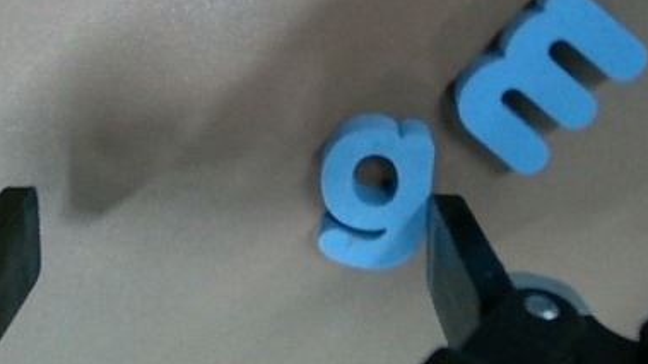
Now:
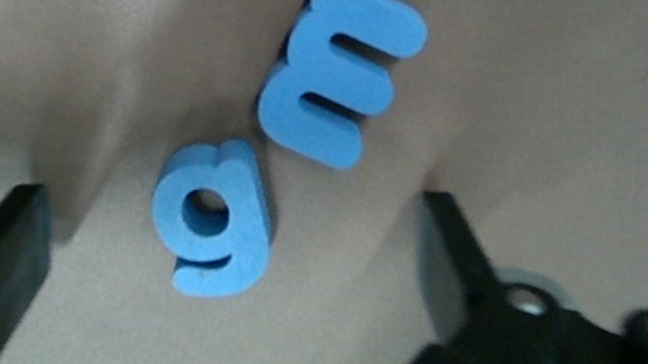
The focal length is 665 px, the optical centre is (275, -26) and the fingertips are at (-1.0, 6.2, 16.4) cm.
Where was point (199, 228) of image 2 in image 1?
[363, 195]
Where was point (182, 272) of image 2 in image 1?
[331, 234]
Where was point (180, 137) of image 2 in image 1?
[365, 101]
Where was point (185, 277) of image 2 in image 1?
[333, 240]
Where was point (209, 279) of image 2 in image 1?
[356, 248]
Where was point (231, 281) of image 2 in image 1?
[377, 255]
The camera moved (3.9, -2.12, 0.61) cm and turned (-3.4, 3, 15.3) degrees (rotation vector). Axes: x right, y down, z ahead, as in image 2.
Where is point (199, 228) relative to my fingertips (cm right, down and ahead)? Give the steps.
In image 1: (363, 195)
Lens distortion: small
With the camera's turn undone = (363, 195) rotated by (3.4, -3, -15.3) degrees = (376, 125)
Shift in x = 376 - 199 = 177 px
Pixels from centre = 376 - 275 = 101 px
Depth = (focal length · move right - pixels from centre · move ahead) / shift = (665 · 3.9 - 101 · 0.61) / 177 = (2593.5 - 61.61) / 177 = 2531.89 / 177 = 14.3 cm
Right of the camera = (x - centre x) · depth / focal length = (199 - 275) · 14.3 / 665 = -1.6 cm
Down from the camera = (y - centre y) · depth / focal length = (228 - (-26)) · 14.3 / 665 = 5.5 cm
Offset = (right, down, depth) - fingertips = (-1.6, 5.5, 14.3) - (-1.0, 6.2, 16.4) = (-0.6, -0.7, -2.1) cm
If I closed now, would that point be between the fingertips? yes
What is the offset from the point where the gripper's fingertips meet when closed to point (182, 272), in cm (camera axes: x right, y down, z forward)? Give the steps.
In image 1: (331, 234)
Lens distortion: small
With the camera's turn undone = (331, 234) rotated by (3.4, -3, -15.3) degrees = (355, 170)
Shift in x = 355 - 182 = 173 px
Pixels from centre = 355 - 275 = 80 px
Depth = (focal length · move right - pixels from centre · move ahead) / shift = (665 · 3.9 - 80 · 0.61) / 173 = (2593.5 - 48.8) / 173 = 2544.7 / 173 = 14.7 cm
Right of the camera = (x - centre x) · depth / focal length = (182 - 275) · 14.7 / 665 = -2.1 cm
Down from the camera = (y - centre y) · depth / focal length = (272 - (-26)) · 14.7 / 665 = 6.6 cm
Offset = (right, down, depth) - fingertips = (-2.1, 6.6, 14.7) - (-1.0, 6.2, 16.4) = (-1.1, 0.4, -1.7) cm
If I closed now, would that point be between the fingertips? yes
